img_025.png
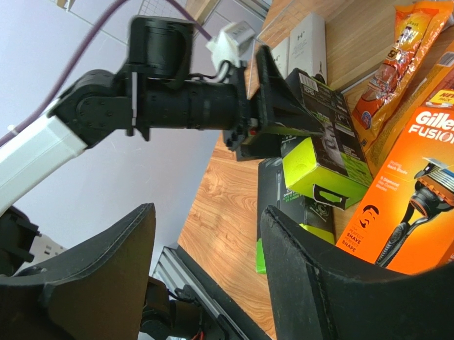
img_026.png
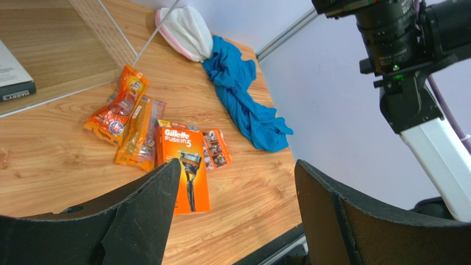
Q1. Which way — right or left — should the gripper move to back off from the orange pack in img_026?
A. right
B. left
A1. A.

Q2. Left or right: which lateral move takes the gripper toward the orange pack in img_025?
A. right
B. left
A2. A.

